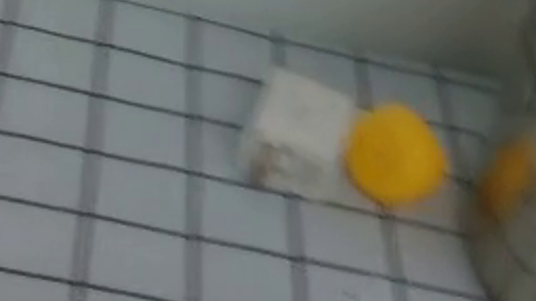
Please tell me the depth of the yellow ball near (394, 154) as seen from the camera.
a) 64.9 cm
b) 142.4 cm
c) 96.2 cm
a
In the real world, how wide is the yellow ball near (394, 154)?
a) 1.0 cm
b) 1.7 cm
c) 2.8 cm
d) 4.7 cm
d
